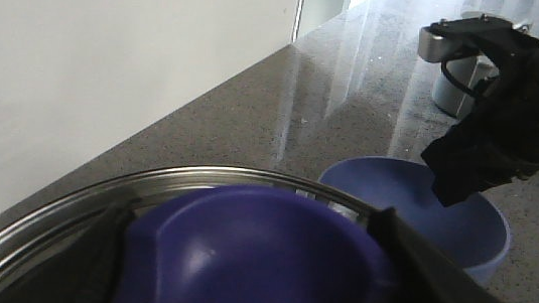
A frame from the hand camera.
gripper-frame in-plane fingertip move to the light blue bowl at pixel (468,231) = 0.19 m right / 0.19 m down.
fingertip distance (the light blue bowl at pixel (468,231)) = 0.38 m.
